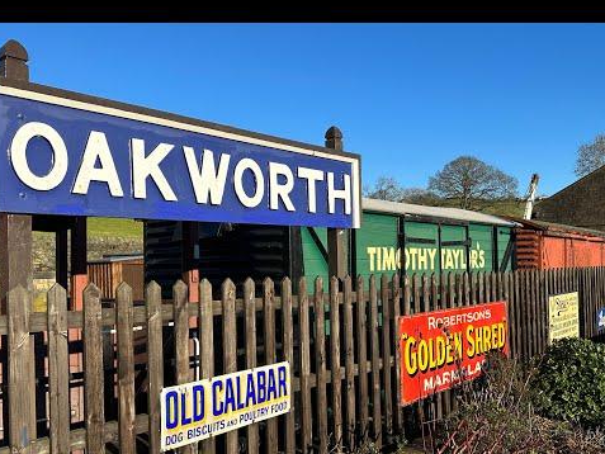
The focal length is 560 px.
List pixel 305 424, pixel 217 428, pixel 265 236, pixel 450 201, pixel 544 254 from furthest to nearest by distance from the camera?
pixel 450 201 > pixel 544 254 > pixel 265 236 > pixel 305 424 > pixel 217 428

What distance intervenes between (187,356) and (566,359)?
387 centimetres

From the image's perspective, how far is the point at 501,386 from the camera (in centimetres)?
525

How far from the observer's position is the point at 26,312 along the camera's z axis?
2.82m

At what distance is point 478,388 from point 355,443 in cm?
202

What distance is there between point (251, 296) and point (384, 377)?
68.7 inches

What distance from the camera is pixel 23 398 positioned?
2.81m

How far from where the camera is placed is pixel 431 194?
52.5 m

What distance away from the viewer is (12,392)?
2.78m

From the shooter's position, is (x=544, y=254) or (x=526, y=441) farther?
(x=544, y=254)

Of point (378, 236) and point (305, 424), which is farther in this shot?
point (378, 236)

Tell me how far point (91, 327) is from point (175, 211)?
1.05 m

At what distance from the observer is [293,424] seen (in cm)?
414

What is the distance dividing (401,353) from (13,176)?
11.6ft

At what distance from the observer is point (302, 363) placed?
4292 mm

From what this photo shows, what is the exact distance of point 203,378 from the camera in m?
3.56

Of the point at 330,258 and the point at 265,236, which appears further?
the point at 265,236

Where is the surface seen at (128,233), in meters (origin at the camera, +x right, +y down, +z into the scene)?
(-11.91, 0.50, 39.24)

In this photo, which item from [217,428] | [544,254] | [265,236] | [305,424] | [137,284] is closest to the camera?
[217,428]

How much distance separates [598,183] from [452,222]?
109 feet

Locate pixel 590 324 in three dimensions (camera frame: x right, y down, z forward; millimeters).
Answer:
(5179, 1742, 9783)

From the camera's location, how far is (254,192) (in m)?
4.40

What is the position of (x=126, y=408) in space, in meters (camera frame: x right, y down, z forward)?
(-1.00, 1.03, 3.19)
